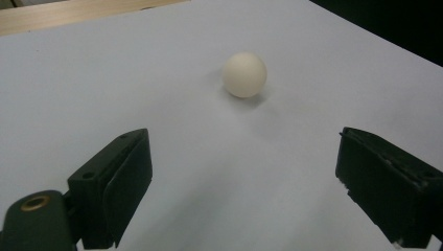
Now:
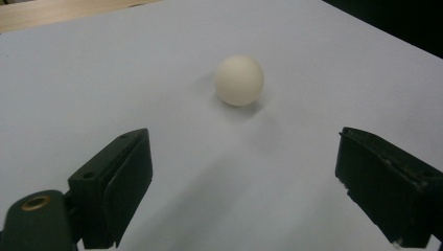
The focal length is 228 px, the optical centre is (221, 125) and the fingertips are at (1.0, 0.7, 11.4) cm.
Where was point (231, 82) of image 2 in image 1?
[238, 75]
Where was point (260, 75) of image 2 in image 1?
[264, 71]
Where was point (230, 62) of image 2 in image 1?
[237, 58]
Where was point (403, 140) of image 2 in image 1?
[395, 135]
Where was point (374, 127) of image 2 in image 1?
[368, 121]
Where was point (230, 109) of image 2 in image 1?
[236, 101]
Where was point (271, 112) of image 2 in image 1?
[273, 104]
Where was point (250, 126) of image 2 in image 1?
[254, 116]
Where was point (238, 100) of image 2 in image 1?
[244, 93]
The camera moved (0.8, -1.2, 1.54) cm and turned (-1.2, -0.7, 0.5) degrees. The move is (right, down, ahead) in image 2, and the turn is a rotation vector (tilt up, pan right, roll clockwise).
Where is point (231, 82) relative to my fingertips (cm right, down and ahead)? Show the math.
Same point in image 1: (238, 75)
Lens distortion: small
With the camera's turn undone = (238, 75) rotated by (1.2, 0.7, -0.5) degrees = (240, 70)
Parallax in y = 70 − 82 = -12 px
Pixels from centre = 70 − 125 = -55 px
Depth = (focal length × move down − pixels from centre × move ahead) / parallax = (228 × (-1.2) − (-55) × 1.54) / (-12) = (-273.6 − (-84.7)) / (-12) = -188.9 / (-12) = 15.7 cm
Right of the camera = (x − centre x) × depth / focal length = (231 − 221) × 15.7 / 228 = 0.7 cm
Down from the camera = (y − centre y) × depth / focal length = (82 − 125) × 15.7 / 228 = -3.0 cm
Offset = (right, down, depth) − fingertips = (0.7, -3.0, 15.7) − (1.0, 0.7, 11.4) = (-0.3, -3.7, 4.3) cm
If I closed now, would that point be between the fingertips? no
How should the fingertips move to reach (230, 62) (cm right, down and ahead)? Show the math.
Same point in image 1: (237, 58)
Lens distortion: small
With the camera's turn undone = (237, 58) rotated by (1.2, 0.7, -0.5) degrees = (239, 53)
Parallax in x = 239 − 230 = 9 px, too small to triangulate
Depth ≈ 16.9 cm
Right of the camera = (x − centre x) × depth / focal length = (230 − 221) × 16.9 / 228 = 0.7 cm
Down from the camera = (y − centre y) × depth / focal length = (62 − 125) × 16.9 / 228 = -4.7 cm
Offset = (right, down, depth) − fingertips = (0.7, -4.7, 16.9) − (1.0, 0.7, 11.4) = (-0.3, -5.4, 5.5) cm
If I closed now, would that point be between the fingertips? no
